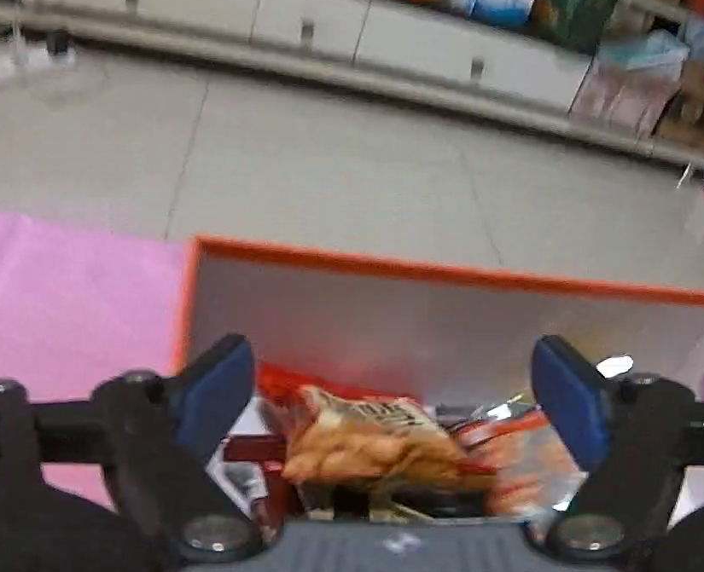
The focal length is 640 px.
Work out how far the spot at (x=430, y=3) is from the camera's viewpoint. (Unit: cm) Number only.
133.3
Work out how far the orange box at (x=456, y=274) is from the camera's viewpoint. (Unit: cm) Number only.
27.3
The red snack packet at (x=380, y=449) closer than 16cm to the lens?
Nope.
